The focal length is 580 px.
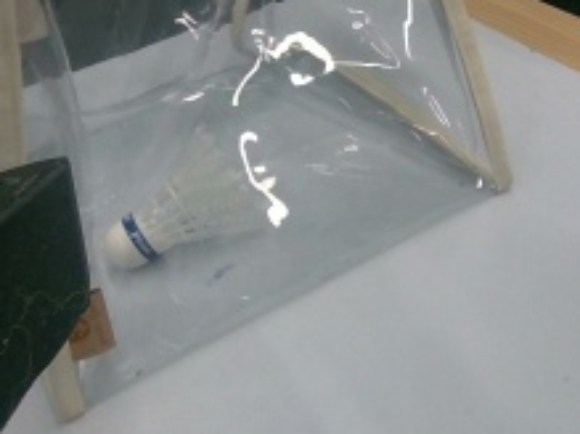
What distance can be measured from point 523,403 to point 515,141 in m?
0.171

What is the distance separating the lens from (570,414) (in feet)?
0.739

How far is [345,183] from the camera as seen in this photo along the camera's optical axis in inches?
13.05

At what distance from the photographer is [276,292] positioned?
0.930 ft

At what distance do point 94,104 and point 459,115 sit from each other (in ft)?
0.813

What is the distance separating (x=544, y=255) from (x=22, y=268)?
0.856 ft

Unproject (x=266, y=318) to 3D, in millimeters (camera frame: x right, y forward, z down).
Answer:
(-11, 275, 48)

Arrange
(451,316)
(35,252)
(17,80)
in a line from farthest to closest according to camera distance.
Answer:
(451,316), (17,80), (35,252)

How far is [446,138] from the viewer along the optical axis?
34.0 cm

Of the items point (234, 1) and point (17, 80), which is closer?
point (17, 80)

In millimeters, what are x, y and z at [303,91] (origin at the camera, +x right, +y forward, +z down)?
(10, 398, -88)

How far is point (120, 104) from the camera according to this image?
16.03 inches

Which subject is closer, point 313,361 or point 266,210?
point 313,361

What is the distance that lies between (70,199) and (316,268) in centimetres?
21.1

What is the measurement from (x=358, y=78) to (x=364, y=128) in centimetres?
3.9

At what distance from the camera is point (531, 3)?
1.672ft

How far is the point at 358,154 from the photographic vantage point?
34.8 cm

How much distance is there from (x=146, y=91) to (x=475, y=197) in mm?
236

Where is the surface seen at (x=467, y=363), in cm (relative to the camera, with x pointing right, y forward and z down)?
(7.7, 24.6, 6.3)

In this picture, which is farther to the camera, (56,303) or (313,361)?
(313,361)

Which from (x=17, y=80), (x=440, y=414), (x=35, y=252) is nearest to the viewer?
(x=35, y=252)

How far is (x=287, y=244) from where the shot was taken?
305 mm

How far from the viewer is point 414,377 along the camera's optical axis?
24.5 cm
